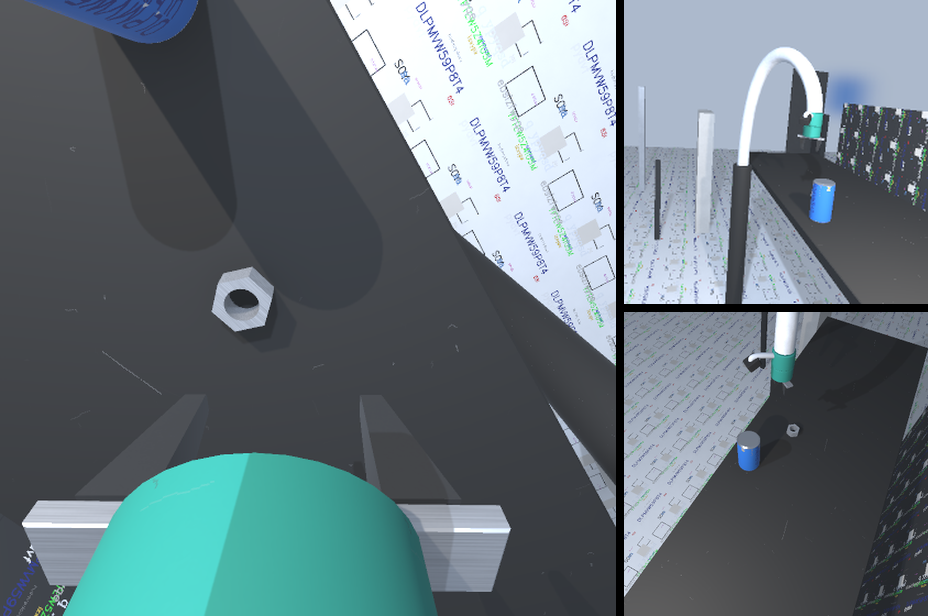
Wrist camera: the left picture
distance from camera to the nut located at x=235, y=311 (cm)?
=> 30.4 centimetres
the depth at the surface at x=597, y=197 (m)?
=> 1.019 metres
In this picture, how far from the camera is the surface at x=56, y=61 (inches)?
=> 9.5 inches
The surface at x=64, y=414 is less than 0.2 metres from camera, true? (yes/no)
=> no
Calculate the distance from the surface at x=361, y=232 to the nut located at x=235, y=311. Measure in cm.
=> 10.7 centimetres
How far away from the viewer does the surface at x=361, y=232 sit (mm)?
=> 287 millimetres
